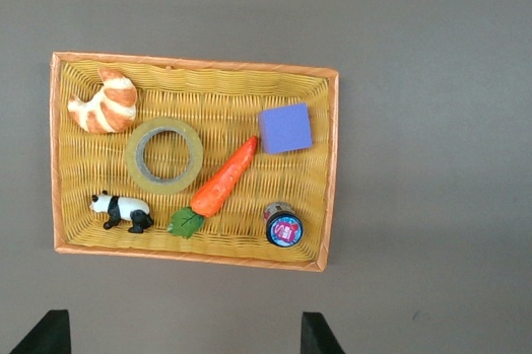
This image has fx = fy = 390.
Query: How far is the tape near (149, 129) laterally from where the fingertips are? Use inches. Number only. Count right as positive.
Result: -3.0
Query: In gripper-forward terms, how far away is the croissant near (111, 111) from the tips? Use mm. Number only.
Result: 406
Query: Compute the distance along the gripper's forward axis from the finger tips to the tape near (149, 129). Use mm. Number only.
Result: 405
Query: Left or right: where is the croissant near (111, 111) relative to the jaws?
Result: left
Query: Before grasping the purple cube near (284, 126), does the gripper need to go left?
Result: No
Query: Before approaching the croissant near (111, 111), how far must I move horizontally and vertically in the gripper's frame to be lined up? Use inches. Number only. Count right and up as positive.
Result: -5.2, 5.3
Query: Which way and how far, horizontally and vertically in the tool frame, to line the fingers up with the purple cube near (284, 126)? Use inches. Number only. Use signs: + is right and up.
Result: 4.4, 4.4
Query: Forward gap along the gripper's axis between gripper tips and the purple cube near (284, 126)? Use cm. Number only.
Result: 38.1
